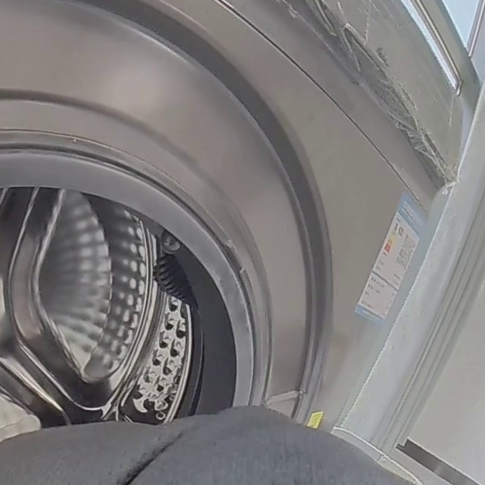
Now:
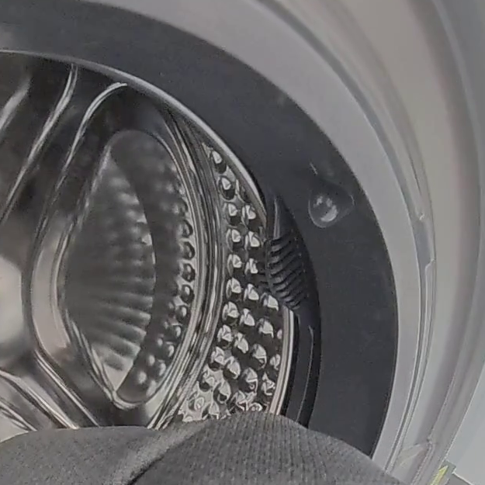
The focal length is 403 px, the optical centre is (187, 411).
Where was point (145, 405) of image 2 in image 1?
[108, 379]
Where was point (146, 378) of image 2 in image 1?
[108, 357]
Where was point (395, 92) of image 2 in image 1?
[204, 174]
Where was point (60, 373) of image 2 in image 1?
[37, 354]
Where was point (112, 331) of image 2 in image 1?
[76, 321]
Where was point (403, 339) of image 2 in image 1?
[236, 319]
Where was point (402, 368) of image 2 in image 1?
[242, 337]
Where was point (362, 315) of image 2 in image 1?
[208, 305]
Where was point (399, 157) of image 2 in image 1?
[211, 212]
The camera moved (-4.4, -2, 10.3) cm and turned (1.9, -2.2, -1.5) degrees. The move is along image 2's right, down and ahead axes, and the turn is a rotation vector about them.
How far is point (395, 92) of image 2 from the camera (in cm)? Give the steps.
Match in image 1: (204, 174)
Lens distortion: too large to triangulate
Depth by eye: about 9.4 cm
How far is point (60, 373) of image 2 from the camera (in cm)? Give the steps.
Match in image 1: (37, 354)
Lens distortion: too large to triangulate
Depth by eye: about 39.6 cm
